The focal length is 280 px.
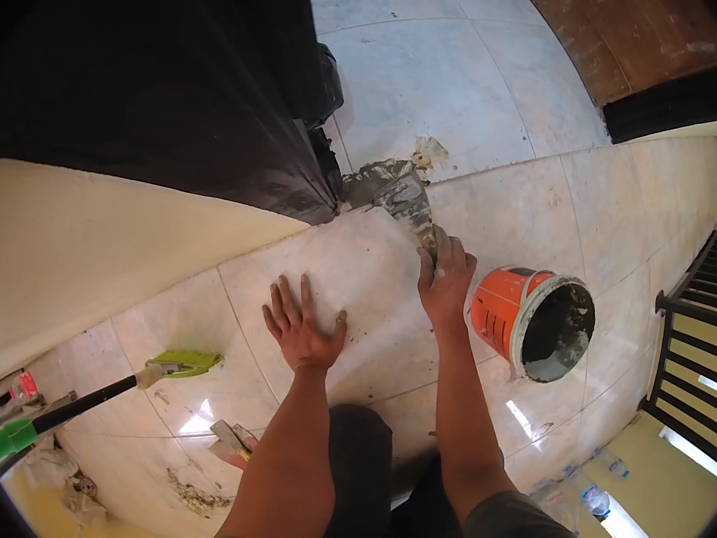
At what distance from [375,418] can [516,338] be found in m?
0.300

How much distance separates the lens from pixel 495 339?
0.424 metres

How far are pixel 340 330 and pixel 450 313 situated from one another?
19.9cm

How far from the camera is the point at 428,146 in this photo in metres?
0.468

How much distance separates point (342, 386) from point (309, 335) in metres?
0.146

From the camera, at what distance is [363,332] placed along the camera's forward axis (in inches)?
20.57

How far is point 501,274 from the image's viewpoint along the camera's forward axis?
47.5cm

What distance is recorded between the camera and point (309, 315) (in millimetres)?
489

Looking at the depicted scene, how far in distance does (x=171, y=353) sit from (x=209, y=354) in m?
0.099

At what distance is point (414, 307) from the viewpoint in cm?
52.2

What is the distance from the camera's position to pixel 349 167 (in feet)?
1.550

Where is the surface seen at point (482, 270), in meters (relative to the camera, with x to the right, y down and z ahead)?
(0.248, 0.004, 0.519)

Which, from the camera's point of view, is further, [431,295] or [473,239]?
[473,239]

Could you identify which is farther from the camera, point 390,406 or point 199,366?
point 390,406

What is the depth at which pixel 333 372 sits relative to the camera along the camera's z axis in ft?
1.741

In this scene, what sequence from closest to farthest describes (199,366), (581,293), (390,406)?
(581,293) → (199,366) → (390,406)

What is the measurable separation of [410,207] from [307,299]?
240mm

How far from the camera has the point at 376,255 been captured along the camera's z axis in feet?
1.662

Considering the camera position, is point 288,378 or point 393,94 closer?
point 393,94

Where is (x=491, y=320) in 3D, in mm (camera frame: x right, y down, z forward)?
(229, 89, 433)

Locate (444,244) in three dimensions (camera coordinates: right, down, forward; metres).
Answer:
(0.132, -0.038, 0.413)

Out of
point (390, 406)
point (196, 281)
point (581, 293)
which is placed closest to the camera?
point (581, 293)

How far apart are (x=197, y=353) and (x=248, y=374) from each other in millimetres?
121
